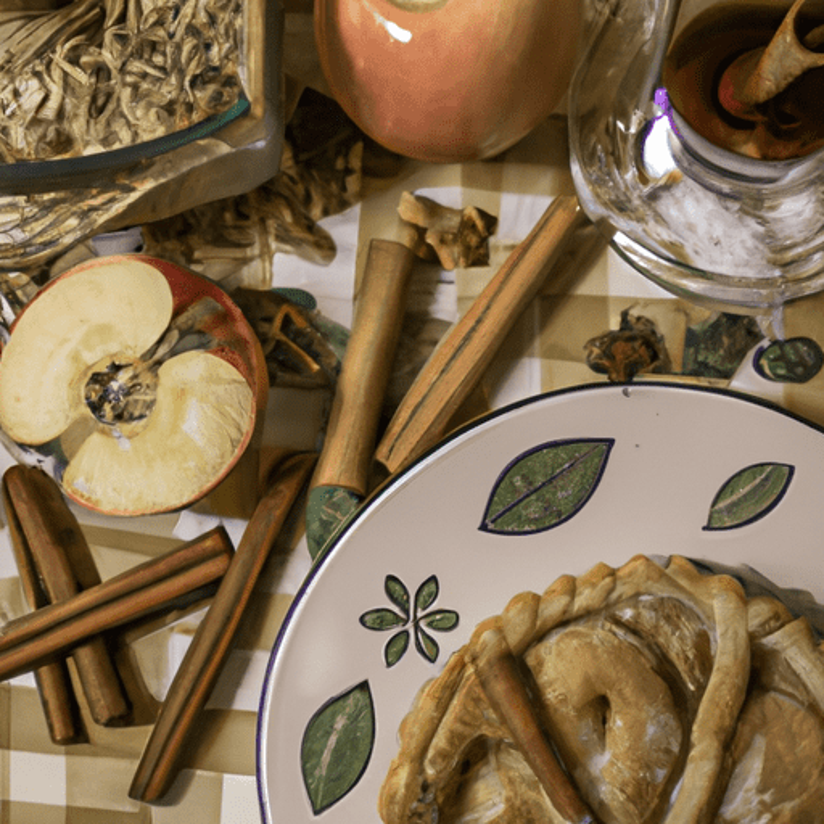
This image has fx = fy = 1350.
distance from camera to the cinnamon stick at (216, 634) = 32.7 cm
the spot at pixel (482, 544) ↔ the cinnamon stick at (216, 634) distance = 7.0 cm
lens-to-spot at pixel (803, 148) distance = 29.6 cm
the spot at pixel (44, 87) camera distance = 29.6 cm
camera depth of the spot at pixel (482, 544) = 30.9 cm
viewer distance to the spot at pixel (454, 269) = 32.7 cm
